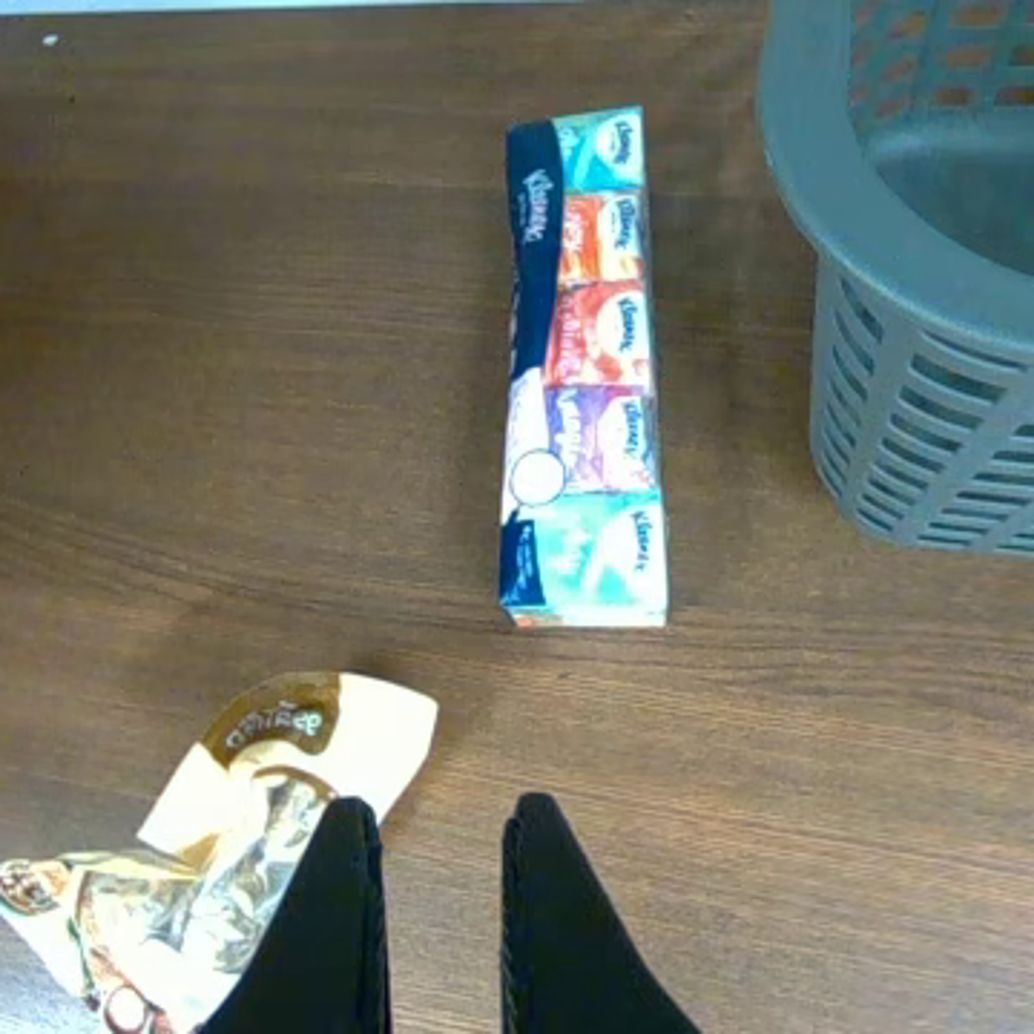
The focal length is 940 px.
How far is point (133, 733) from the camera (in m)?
0.488
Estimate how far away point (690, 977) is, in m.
0.403
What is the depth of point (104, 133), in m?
0.637
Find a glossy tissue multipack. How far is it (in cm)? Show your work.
Location: (581, 377)
Edge pixels: (509, 367), (653, 367)
Span in pixels = 653 - 509 = 144 px
Physical span ~ 6.8 cm
Depth = focal length * physical span / span in pixels = 940 * 6.8 / 144 = 44.4 cm
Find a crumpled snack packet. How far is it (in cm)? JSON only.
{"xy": [216, 845], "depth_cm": 41.4}
